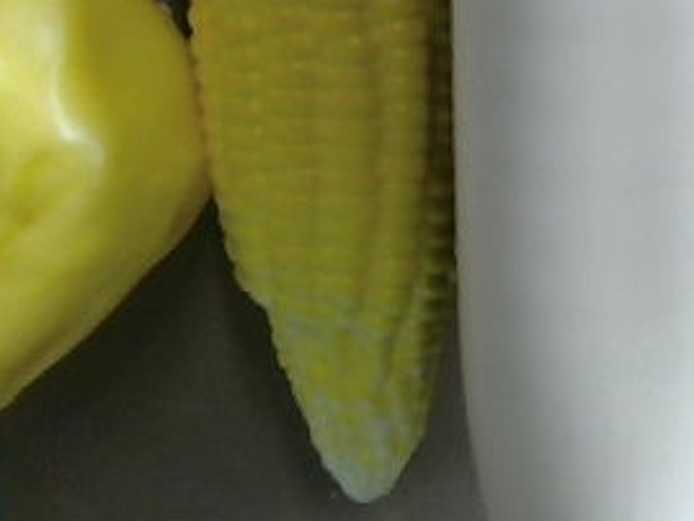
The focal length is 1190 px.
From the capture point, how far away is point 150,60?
0.548 feet

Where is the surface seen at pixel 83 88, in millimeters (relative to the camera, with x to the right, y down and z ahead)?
(-34, -23, 162)

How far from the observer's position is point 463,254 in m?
0.117

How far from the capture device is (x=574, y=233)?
106 millimetres

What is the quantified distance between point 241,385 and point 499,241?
0.118m

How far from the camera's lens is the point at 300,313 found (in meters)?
0.163

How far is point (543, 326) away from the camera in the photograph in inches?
4.25

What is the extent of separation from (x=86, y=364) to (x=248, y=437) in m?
0.032

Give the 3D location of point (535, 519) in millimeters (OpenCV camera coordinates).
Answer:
(17, 24, 111)

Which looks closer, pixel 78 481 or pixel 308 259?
pixel 308 259

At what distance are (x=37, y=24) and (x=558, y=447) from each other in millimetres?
94

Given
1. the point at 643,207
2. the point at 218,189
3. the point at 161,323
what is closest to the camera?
the point at 643,207

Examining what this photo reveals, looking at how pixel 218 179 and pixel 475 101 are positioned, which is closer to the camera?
pixel 475 101

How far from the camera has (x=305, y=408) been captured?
0.174 metres

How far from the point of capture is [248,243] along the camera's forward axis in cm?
16.4

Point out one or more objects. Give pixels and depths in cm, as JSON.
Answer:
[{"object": "corn", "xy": [308, 6], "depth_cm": 14.6}]

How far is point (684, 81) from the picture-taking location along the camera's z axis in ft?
0.336
